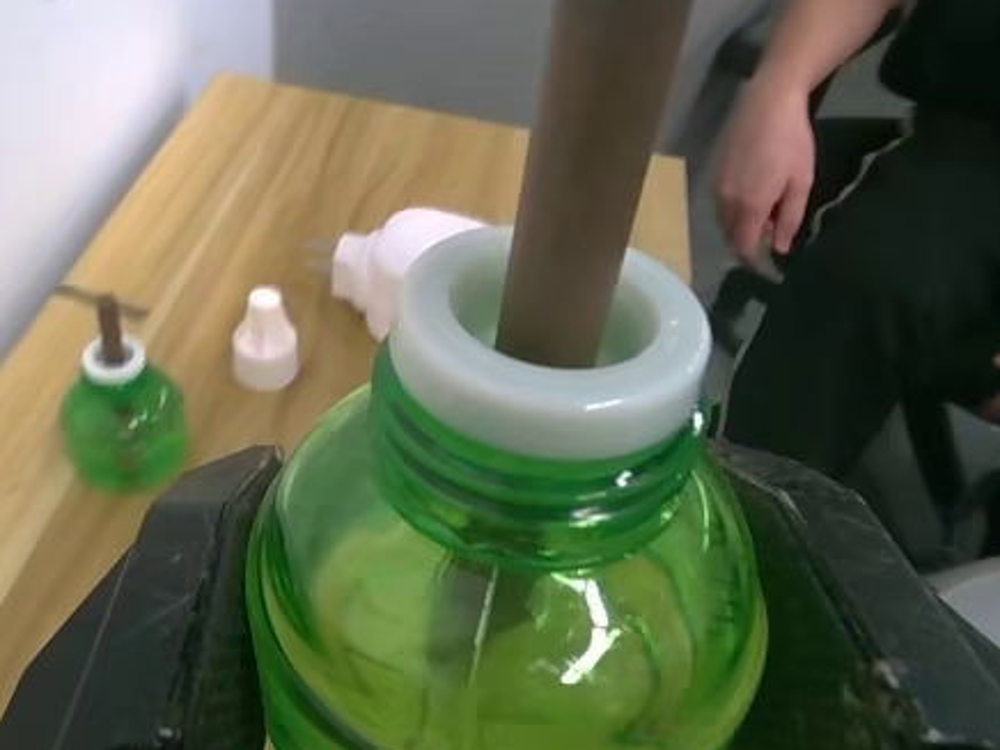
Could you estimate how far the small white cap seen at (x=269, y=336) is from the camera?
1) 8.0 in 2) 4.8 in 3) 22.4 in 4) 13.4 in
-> 4
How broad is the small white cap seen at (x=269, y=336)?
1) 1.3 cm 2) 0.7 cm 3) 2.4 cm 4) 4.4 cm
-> 3
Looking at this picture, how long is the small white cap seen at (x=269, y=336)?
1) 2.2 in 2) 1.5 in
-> 2
